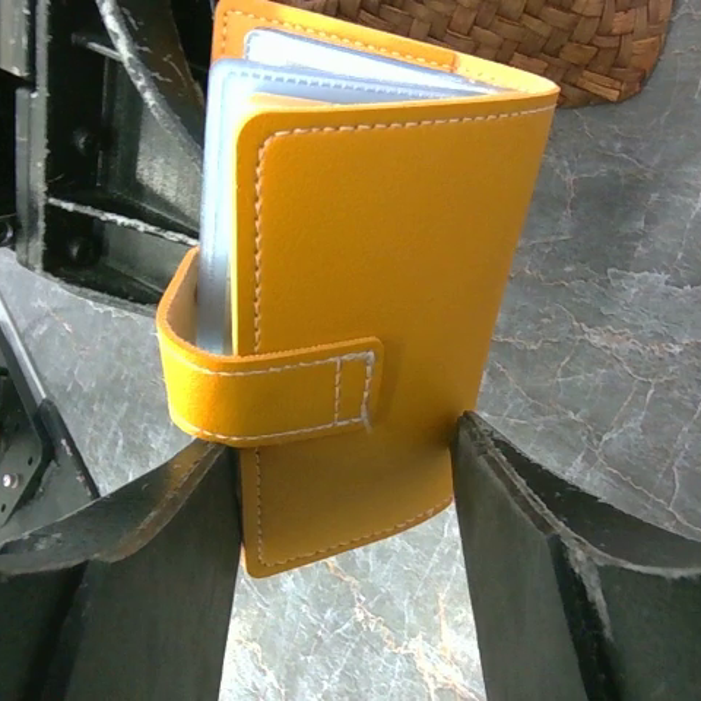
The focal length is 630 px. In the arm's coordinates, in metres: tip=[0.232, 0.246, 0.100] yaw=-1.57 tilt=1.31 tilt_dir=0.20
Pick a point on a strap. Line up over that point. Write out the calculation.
Strap: pixel (276, 390)
Going straight down, the gripper lands at: (350, 423)
Offset right in the picture ~ 0.014 m (as if seen from straight overhead; perspective puts the point's pixel left of the landing spot)
Offset up in the picture ~ -0.004 m
Picture right, in the arm's axes = (cos(yaw), sin(yaw)) = (cos(-1.57), sin(-1.57)) = (0.001, -1.000)
Picture up, in the arm's axes = (-sin(yaw), cos(yaw)) = (1.000, 0.001)
Move = offset right * picture right + offset up * picture up = 0.014 * (0.001, -1.000) + (-0.004) * (1.000, 0.001) = (-0.004, -0.014) m
Target = tip + move = (0.232, 0.246) + (-0.004, -0.014) = (0.228, 0.232) m
Length of the move = sqrt((-0.004)**2 + (-0.014)**2) = 0.015 m
Already lined up (within 0.02 m)? 0.015 < 0.02, so yes
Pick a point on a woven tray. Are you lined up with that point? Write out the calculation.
Woven tray: pixel (501, 38)
Going straight down, the gripper lands at: (350, 423)
Offset right in the picture ~ 0.029 m
Offset up in the picture ~ 0.142 m
Picture right, in the arm's axes = (cos(yaw), sin(yaw)) = (cos(-1.57), sin(-1.57)) = (0.001, -1.000)
Picture up, in the arm's axes = (-sin(yaw), cos(yaw)) = (1.000, 0.001)
Move = offset right * picture right + offset up * picture up = 0.029 * (0.001, -1.000) + 0.142 * (1.000, 0.001) = (0.142, -0.029) m
Target = tip + move = (0.232, 0.246) + (0.142, -0.029) = (0.374, 0.217) m
Length of the move = sqrt(0.142**2 + (-0.029)**2) = 0.145 m
Lined up (within 0.02 m)? 0.145 >= 0.02, so no
